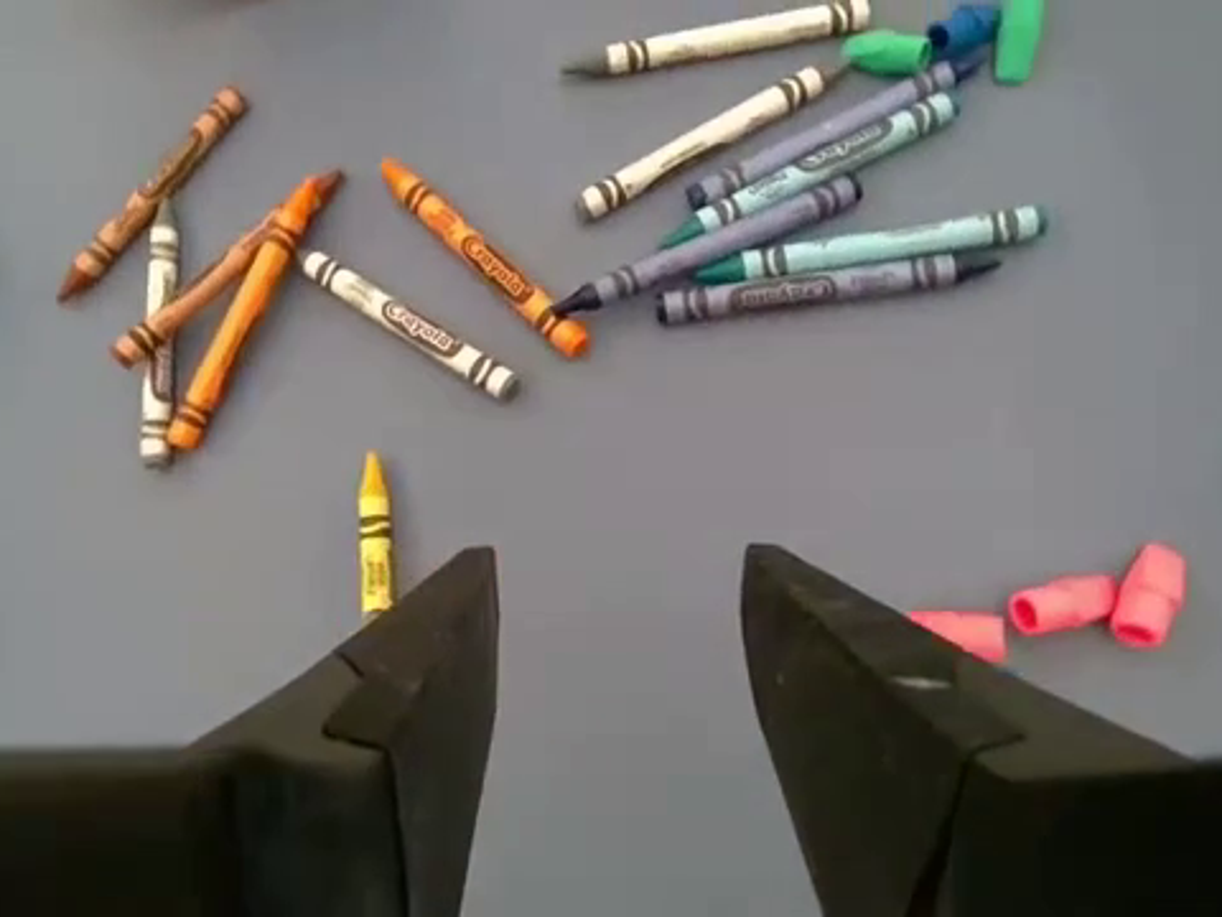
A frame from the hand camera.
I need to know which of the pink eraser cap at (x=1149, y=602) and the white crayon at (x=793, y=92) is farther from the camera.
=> white crayon
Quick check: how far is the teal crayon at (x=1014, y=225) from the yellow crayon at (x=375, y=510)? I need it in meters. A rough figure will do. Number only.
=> 0.19
